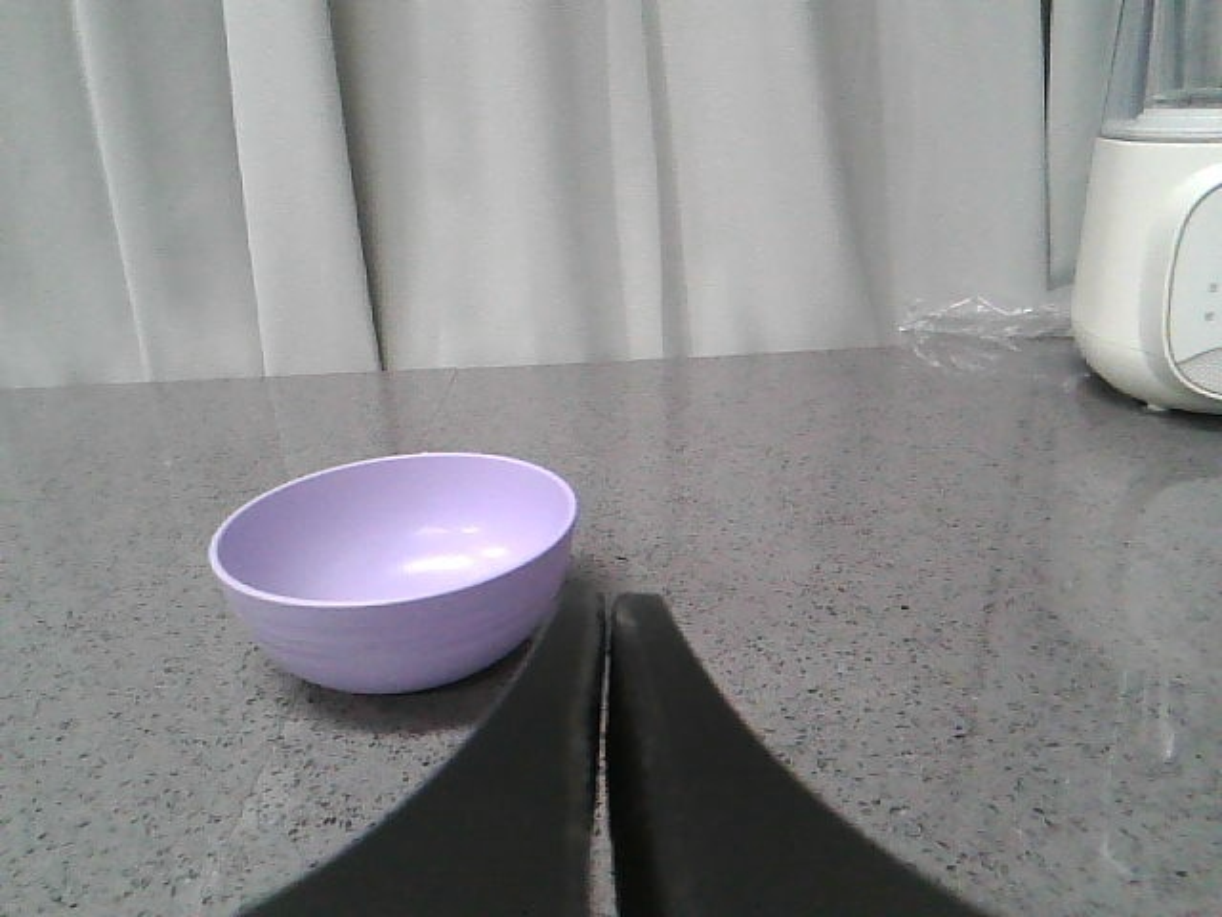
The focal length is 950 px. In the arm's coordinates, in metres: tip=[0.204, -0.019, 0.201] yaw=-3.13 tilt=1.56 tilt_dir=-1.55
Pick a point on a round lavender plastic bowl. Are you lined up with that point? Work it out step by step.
Round lavender plastic bowl: pixel (396, 564)
Going straight down, the gripper lands: below the picture
Error right in the picture ≈ -0.093 m
Error up in the picture ≈ 0.255 m
Picture right, in the arm's axes = (cos(yaw), sin(yaw)) = (cos(-3.13), sin(-3.13)) = (-1.000, -0.012)
Picture up, in the arm's axes = (-sin(yaw), cos(yaw)) = (0.012, -1.000)
Move = error right × picture right + error up × picture up = -0.093 × (-1.000, -0.012) + 0.255 × (0.012, -1.000) = (0.096, -0.254) m
Goal = tip + move = (0.204, -0.019) + (0.096, -0.254) = (0.300, -0.273) m
Distance to move = √(0.096² + (-0.254)²) = 0.272 m
Lined up (within 0.02 m)? 0.272 ≥ 0.02, so no
